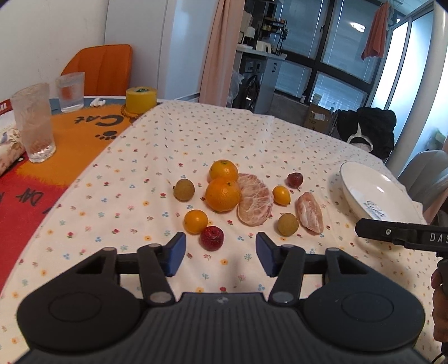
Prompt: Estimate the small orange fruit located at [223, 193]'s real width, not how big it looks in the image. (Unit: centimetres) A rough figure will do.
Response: 4cm.

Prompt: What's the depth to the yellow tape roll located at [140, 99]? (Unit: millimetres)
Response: 431mm.

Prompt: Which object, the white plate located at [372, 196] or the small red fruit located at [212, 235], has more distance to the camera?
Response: The white plate.

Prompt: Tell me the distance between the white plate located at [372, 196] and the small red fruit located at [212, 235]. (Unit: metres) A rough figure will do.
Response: 0.34m.

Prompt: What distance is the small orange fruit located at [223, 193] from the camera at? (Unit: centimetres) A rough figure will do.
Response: 24cm.

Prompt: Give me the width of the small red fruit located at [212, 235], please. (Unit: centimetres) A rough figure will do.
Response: 2cm.

